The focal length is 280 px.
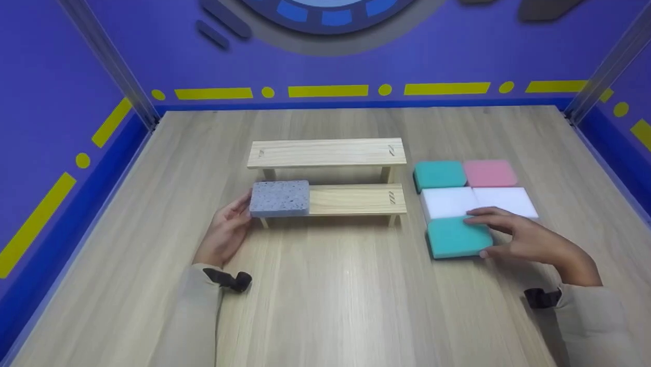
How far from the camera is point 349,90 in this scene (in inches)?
29.33

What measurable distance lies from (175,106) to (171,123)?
0.063 metres

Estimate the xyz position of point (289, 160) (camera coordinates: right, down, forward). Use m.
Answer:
(-0.068, -0.043, 0.518)

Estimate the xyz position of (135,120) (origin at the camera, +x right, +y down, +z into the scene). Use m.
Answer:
(-0.550, -0.182, 0.791)

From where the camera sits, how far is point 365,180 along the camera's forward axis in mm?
627

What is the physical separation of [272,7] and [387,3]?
0.248 m

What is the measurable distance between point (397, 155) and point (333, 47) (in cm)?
33.5

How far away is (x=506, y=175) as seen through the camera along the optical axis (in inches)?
22.67

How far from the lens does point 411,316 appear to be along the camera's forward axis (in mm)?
452

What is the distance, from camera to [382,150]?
1.704 feet

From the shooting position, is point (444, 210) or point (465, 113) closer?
point (444, 210)

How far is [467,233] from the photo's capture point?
1.642 ft

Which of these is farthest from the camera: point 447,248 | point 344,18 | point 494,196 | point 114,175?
point 114,175

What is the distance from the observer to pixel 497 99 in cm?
74.0

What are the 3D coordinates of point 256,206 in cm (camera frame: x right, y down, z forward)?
(-12.6, 4.2, 50.3)

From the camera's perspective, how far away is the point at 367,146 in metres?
0.524

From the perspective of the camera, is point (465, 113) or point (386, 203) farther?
point (465, 113)

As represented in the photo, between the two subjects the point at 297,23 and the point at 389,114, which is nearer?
the point at 297,23

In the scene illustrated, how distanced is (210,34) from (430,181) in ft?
1.980

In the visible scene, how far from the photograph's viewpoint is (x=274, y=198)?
51.1 centimetres

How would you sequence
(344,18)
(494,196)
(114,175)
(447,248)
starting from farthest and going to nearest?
(114,175) > (344,18) > (494,196) > (447,248)

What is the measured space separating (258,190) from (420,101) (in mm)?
517

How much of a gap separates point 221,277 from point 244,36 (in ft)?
1.765
